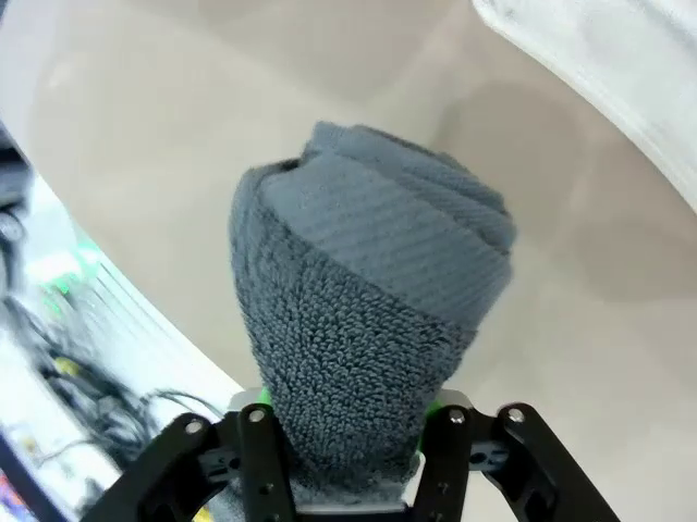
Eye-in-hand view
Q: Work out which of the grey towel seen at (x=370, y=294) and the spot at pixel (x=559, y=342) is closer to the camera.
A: The grey towel seen at (x=370, y=294)
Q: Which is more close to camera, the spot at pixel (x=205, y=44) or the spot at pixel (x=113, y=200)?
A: The spot at pixel (x=205, y=44)
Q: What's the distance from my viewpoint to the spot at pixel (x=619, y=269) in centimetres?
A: Approximately 20.0 cm
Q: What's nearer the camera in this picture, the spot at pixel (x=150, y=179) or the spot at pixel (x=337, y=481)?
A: The spot at pixel (x=337, y=481)
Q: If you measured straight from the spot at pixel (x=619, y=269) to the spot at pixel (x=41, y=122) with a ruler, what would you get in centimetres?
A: Approximately 54.3 cm
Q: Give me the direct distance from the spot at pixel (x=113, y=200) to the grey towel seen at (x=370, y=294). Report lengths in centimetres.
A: Approximately 31.5 cm
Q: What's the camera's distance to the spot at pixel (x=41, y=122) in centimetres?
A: Approximately 32.0 cm
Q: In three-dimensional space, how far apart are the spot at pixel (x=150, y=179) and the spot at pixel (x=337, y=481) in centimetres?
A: Approximately 27.7 cm
